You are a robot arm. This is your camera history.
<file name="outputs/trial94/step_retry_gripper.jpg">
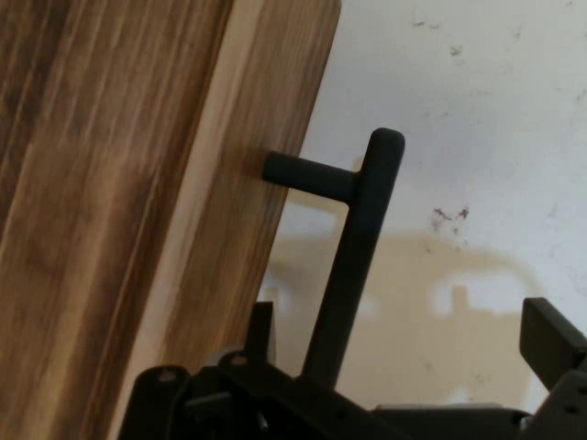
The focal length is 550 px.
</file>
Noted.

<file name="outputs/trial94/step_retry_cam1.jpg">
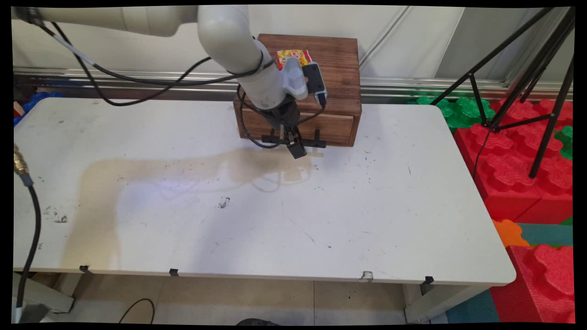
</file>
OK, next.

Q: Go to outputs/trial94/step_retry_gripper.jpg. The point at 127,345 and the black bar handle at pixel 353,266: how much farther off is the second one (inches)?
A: It's 2.1 inches farther away.
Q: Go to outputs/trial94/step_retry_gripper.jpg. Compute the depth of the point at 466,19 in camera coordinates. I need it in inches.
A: The depth is 11.8 inches.
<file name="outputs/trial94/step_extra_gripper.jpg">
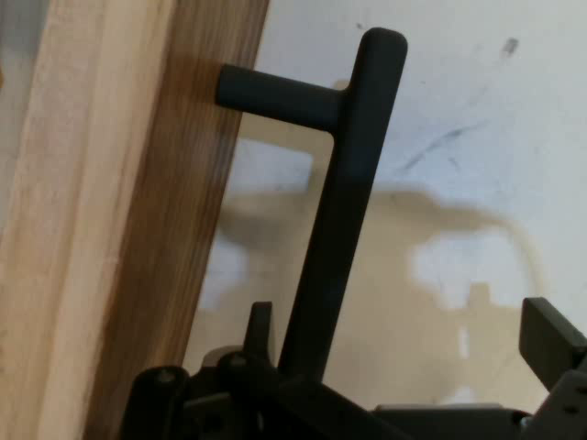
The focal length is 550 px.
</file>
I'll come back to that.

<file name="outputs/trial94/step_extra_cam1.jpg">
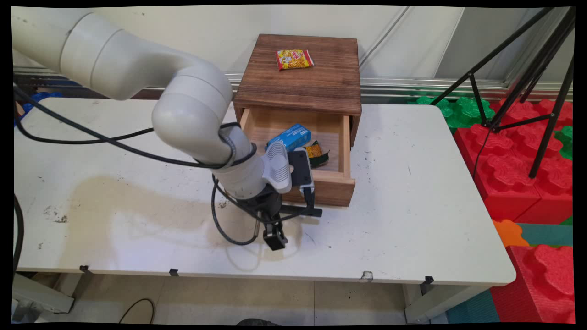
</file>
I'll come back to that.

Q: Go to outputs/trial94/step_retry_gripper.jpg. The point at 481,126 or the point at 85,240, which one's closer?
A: Closer: the point at 85,240
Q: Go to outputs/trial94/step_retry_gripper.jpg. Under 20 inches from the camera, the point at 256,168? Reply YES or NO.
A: YES.
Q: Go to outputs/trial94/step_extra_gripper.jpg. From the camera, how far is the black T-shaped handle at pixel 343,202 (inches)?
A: Estimated at 6.7 inches.
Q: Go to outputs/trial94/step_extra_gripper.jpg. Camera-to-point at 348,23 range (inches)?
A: About 9.5 inches.
